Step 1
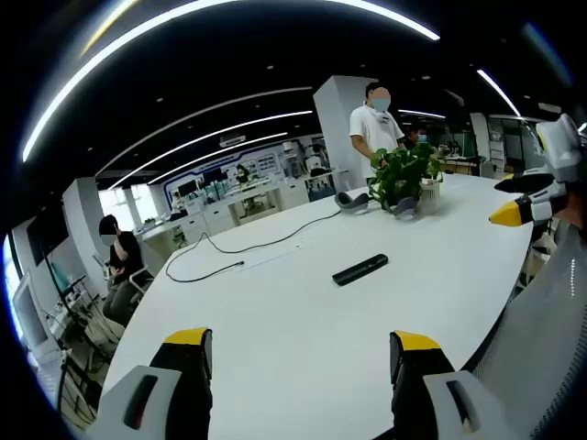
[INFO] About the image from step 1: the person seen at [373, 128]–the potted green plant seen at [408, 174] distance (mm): 997
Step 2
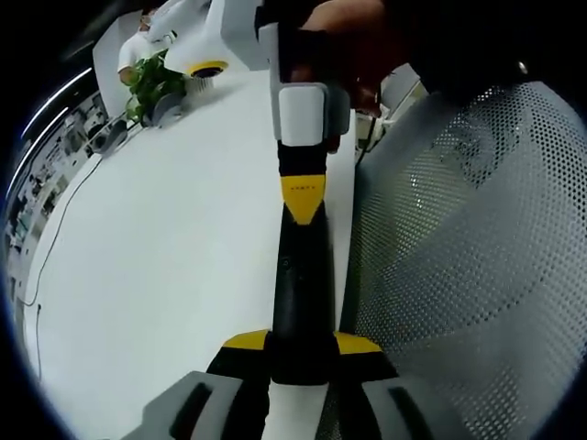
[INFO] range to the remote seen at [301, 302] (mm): 113
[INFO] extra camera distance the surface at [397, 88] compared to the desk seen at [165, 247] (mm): 511
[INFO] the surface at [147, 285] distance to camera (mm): 134
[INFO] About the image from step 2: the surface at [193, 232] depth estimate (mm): 166
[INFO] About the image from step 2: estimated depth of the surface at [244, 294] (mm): 135
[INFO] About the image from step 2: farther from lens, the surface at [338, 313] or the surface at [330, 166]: surface at [330, 166]
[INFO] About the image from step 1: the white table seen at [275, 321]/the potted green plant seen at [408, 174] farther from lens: potted green plant
